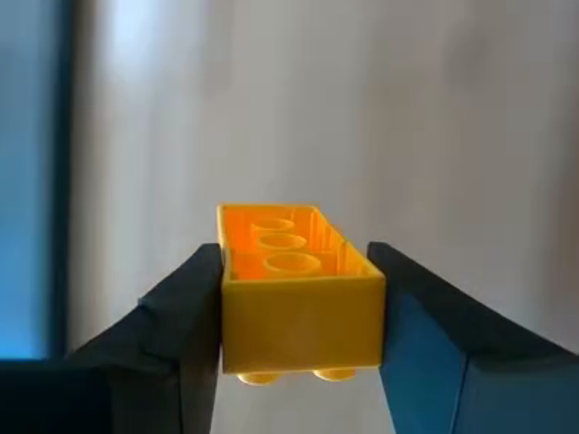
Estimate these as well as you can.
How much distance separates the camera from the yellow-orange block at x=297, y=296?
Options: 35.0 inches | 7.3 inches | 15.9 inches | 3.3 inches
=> 3.3 inches
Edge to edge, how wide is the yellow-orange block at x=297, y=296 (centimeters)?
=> 3.0 centimeters
